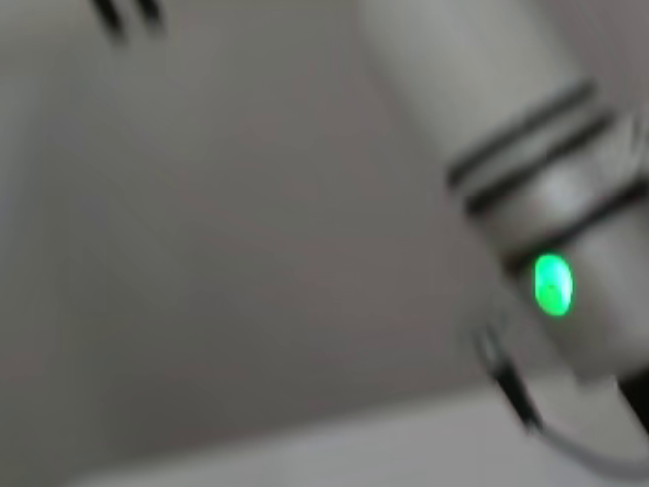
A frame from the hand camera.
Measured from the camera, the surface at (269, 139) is 95 centimetres away.
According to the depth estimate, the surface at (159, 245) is 98 centimetres from the camera.
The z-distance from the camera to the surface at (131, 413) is 104 centimetres.
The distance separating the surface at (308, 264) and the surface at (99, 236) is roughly 18 centimetres.
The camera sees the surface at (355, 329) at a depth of 103 centimetres.
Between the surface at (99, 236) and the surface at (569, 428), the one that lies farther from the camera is the surface at (99, 236).
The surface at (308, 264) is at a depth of 100 centimetres.
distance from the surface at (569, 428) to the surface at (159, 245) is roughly 42 centimetres
